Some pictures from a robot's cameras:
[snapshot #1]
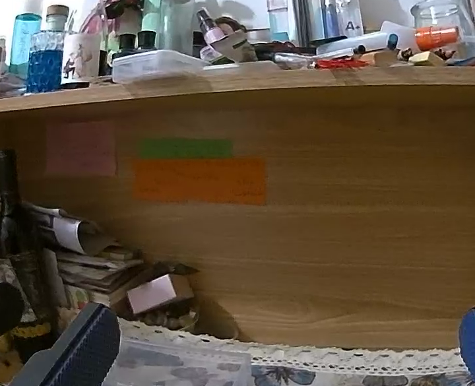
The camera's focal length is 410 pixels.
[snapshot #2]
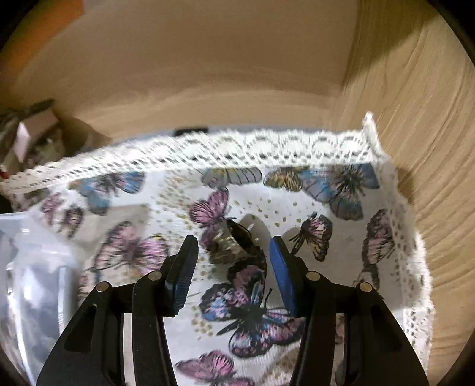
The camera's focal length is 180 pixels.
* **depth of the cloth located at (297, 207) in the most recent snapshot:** 14.6 cm.
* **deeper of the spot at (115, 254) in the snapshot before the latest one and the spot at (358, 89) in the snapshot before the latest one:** The spot at (115, 254) in the snapshot before the latest one.
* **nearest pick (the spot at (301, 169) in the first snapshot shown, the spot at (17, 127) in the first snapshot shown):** The spot at (301, 169) in the first snapshot shown.
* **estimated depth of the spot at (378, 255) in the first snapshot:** 52.0 cm.
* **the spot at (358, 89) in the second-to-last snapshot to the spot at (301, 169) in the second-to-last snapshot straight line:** 21.1 cm.
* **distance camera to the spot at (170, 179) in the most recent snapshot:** 16.2 cm.
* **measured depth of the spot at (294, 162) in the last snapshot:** 16.2 cm.
